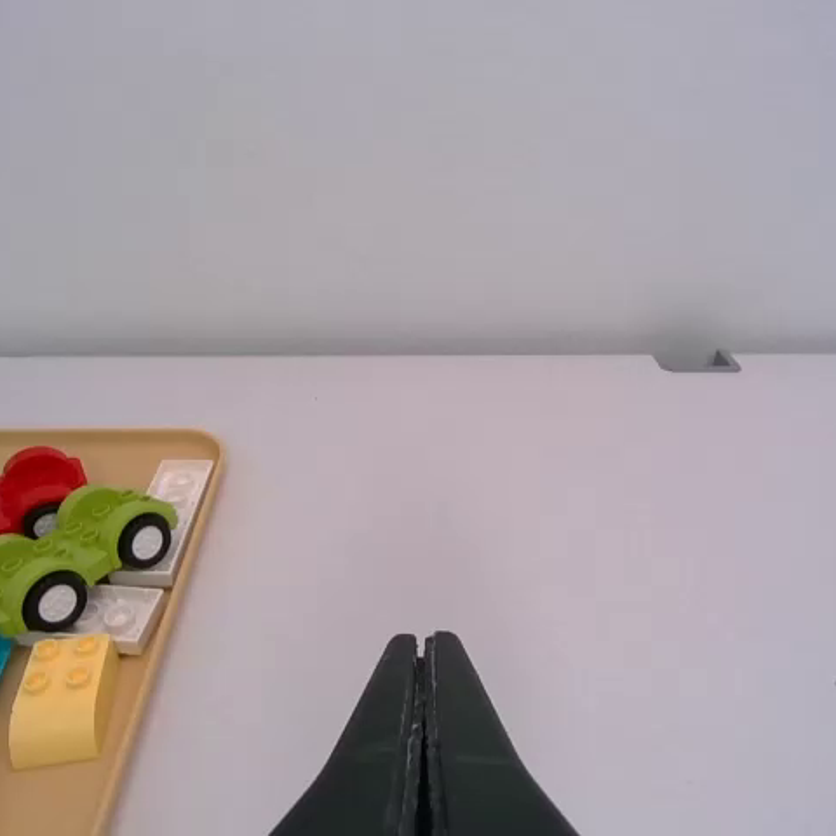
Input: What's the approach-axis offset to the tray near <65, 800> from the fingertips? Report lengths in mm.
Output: 96 mm
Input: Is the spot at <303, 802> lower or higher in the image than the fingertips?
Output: lower
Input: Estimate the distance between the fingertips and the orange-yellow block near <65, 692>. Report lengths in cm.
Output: 23.6 cm
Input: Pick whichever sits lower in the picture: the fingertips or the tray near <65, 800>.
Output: the tray near <65, 800>
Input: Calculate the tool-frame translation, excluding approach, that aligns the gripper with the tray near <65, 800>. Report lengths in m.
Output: left: 0.133 m / down: 0.167 m
